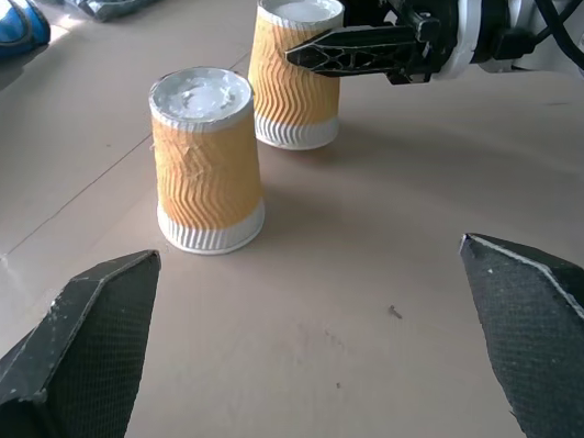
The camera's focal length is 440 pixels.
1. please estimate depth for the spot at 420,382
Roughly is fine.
Roughly 20 cm
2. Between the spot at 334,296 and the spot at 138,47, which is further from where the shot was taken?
The spot at 138,47
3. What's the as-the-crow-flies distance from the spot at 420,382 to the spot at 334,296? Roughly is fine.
Roughly 6 cm
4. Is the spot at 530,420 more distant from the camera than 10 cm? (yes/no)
No
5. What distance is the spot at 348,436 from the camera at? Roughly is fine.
Roughly 18 cm
